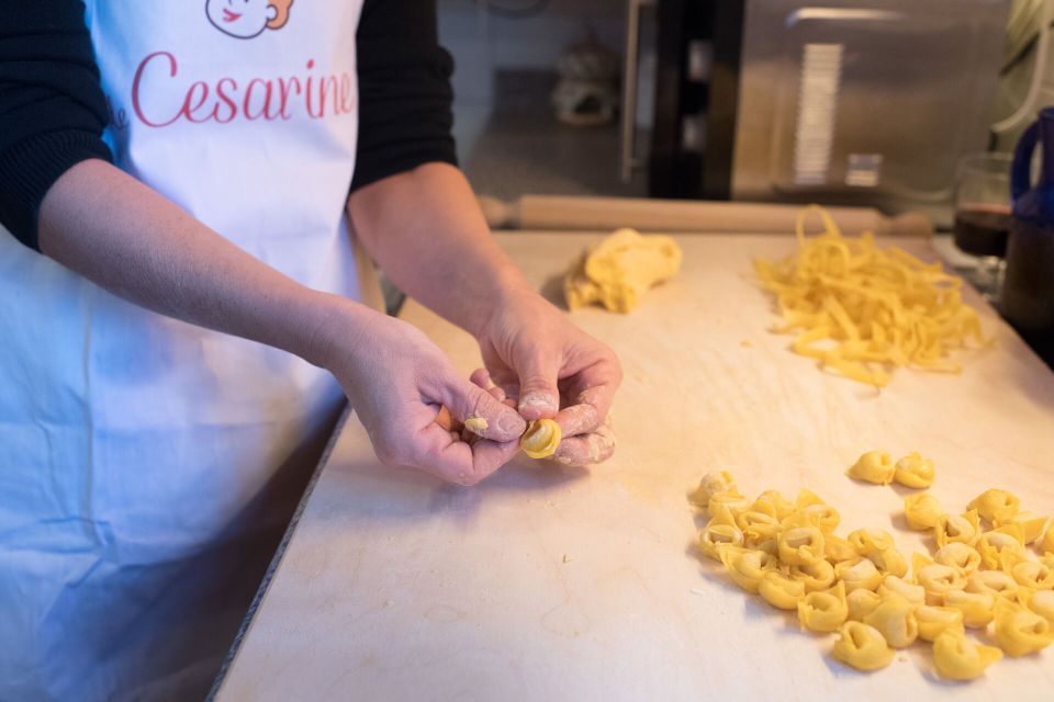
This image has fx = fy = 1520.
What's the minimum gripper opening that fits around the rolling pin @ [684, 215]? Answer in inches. Something like 1.5 in.
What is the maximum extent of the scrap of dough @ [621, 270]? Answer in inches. Best guess, 5.4 in.
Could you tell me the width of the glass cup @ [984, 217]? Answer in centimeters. 6.3 cm, roughly.
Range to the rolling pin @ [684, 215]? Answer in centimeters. I'd say 190.1 cm.
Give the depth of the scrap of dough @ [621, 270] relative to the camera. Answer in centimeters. About 168.3 cm from the camera.
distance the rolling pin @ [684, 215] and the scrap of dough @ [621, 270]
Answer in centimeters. ~25.0 cm
